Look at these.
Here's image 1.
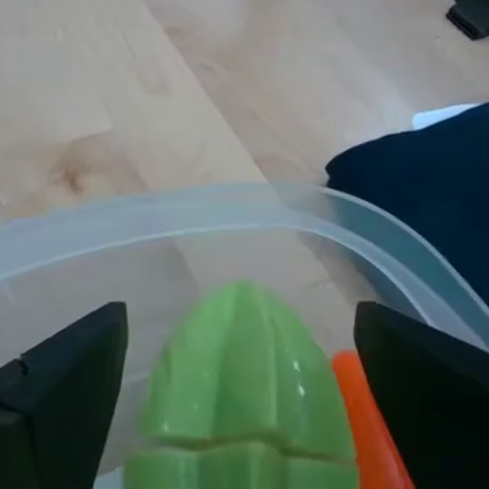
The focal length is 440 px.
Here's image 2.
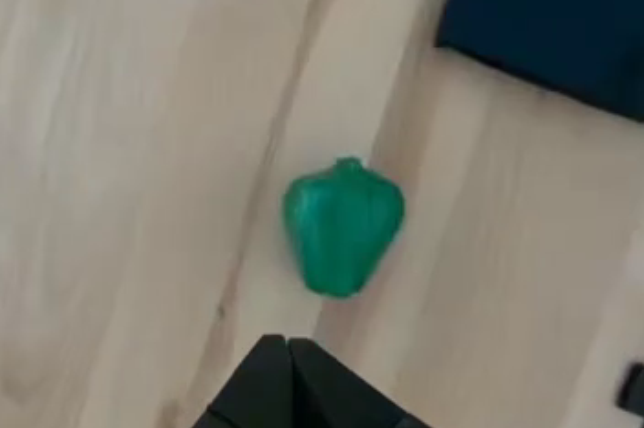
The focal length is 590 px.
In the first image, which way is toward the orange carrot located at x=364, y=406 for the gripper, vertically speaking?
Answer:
down
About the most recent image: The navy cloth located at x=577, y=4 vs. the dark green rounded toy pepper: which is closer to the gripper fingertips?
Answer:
the dark green rounded toy pepper
